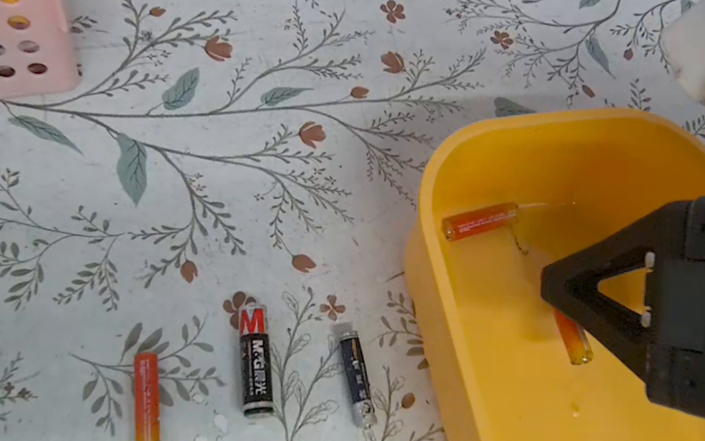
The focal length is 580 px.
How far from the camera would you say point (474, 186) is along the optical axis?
0.297 m

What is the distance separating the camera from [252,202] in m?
0.303

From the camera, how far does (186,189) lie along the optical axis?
29.8 cm

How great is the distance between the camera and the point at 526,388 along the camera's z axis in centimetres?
27.9

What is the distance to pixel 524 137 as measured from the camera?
0.276 m

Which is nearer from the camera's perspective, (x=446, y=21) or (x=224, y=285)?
(x=224, y=285)

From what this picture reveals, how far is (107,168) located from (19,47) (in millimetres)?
63

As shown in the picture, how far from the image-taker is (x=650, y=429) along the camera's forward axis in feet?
0.924

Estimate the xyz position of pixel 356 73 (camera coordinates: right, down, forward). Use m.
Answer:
(0.001, -0.081, 0.349)

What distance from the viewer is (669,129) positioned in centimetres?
27.8

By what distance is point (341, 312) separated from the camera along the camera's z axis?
28.8cm

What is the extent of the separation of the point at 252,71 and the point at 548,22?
0.658 ft

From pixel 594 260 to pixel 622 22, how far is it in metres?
0.228

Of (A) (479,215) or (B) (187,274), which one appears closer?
(B) (187,274)

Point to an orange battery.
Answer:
(574,344)

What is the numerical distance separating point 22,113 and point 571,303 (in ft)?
0.925

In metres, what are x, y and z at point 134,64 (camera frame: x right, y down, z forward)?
(-0.120, -0.080, 0.322)

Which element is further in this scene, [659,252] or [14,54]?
[14,54]
